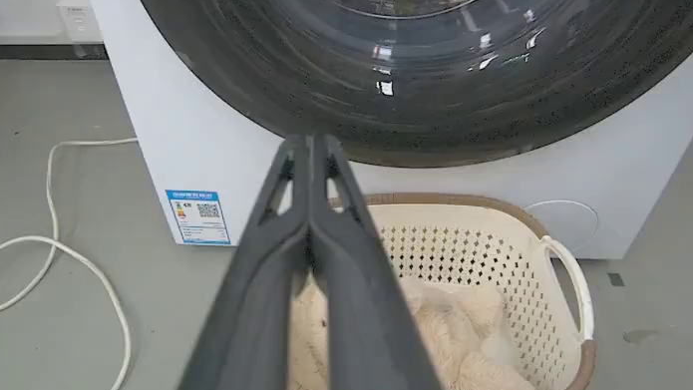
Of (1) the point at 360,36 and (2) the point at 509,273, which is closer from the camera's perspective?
(1) the point at 360,36

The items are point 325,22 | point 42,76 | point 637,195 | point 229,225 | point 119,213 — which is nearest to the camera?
point 325,22

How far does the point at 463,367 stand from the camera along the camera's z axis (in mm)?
505

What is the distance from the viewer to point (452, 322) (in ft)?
1.730

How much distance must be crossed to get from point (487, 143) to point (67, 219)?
0.661 m

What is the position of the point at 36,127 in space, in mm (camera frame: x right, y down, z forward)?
(-628, -133, 942)

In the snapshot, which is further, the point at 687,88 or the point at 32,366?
the point at 32,366

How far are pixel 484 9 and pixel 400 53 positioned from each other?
0.290ft

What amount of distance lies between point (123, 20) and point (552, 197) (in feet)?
1.664

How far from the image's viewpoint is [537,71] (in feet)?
1.389

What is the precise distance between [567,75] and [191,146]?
397mm

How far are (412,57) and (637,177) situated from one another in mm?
298

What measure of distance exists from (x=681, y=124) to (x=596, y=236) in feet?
0.615

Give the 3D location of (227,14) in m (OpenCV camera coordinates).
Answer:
(-0.105, -0.158, 0.407)

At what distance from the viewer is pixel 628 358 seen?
61.8 cm

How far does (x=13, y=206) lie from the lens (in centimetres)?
79.6

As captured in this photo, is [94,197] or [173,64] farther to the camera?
[94,197]

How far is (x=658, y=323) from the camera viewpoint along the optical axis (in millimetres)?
646

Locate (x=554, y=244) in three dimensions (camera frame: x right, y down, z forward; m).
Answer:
(0.212, 0.050, 0.522)

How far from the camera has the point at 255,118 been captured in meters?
0.473

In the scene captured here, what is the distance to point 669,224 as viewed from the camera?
0.749 m

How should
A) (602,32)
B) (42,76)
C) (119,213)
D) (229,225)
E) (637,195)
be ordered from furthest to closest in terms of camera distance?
(42,76)
(119,213)
(229,225)
(637,195)
(602,32)

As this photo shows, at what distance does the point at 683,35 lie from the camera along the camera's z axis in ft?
1.229
